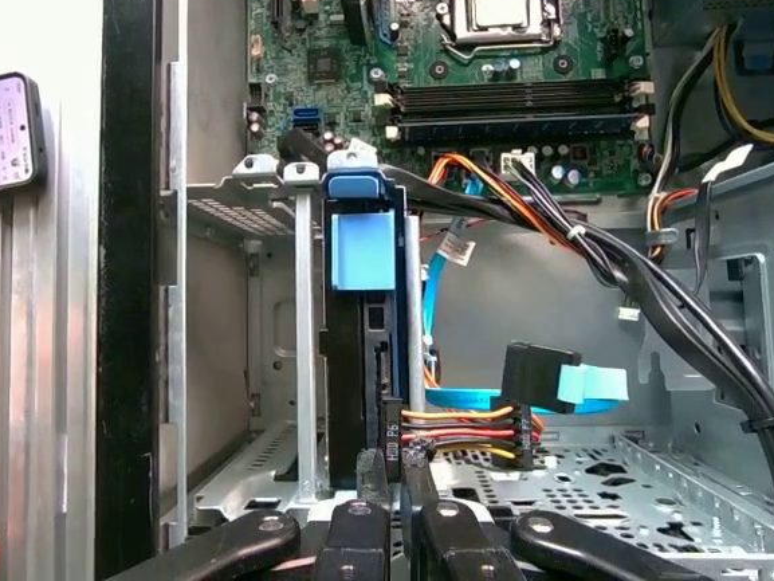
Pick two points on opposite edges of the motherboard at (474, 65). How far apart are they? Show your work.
Real size ≈ 24.6 cm
Edge pixels: (250, 65), (648, 65)
Size in pixels = 648 - 250 = 398 px
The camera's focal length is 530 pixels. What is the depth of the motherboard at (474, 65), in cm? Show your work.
Distance = focal length · real size / size in pixels = 530 · 24.6 / 398 = 32.8 cm
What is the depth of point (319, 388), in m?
0.186
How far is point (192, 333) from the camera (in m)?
0.243
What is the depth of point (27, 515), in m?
0.344
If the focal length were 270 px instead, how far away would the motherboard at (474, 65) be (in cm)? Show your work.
Distance = focal length · real size / size in pixels = 270 · 24.6 / 398 = 16.7 cm
